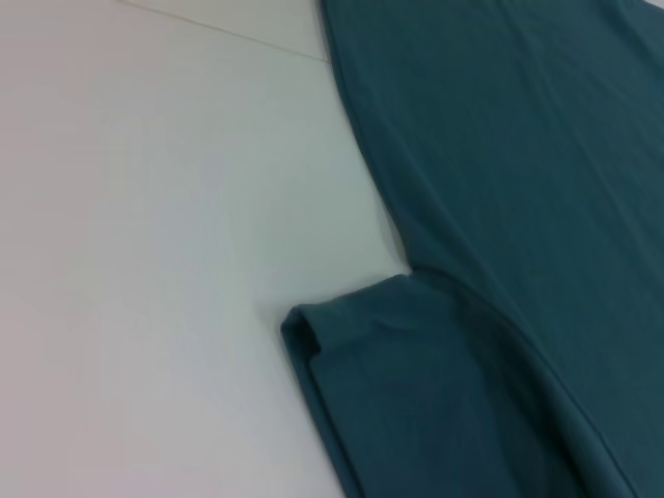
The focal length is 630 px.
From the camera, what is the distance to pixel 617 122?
468 millimetres

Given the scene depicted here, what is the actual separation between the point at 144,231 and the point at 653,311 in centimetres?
26.0

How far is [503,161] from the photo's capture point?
1.209ft

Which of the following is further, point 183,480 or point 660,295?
point 660,295

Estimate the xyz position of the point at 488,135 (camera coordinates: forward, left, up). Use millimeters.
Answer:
(381, -98, 71)

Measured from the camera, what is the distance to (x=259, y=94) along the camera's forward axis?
1.038 ft

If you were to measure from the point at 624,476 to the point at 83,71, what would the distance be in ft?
0.90

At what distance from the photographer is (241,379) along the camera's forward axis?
0.699 ft

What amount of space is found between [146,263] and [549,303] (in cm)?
18.7

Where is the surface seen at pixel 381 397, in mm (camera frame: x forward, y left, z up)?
(233, -21, -53)

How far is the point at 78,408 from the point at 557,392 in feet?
0.58

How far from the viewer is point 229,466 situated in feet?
0.63

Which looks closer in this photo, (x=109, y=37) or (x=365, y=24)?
(x=109, y=37)

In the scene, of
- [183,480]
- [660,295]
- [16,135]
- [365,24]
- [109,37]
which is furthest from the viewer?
[365,24]

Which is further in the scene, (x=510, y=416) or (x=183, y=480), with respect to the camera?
(x=510, y=416)

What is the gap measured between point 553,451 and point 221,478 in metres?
0.13

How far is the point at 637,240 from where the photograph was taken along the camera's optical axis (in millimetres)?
373

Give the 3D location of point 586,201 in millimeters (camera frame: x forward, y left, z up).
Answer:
(377, -155, 30)

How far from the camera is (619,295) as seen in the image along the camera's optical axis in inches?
13.01

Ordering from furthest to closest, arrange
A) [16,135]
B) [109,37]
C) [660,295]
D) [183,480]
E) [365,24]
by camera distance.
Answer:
[365,24], [660,295], [109,37], [16,135], [183,480]

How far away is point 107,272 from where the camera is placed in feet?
0.71

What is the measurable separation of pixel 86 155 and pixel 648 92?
0.47m

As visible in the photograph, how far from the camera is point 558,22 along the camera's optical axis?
1.807 ft
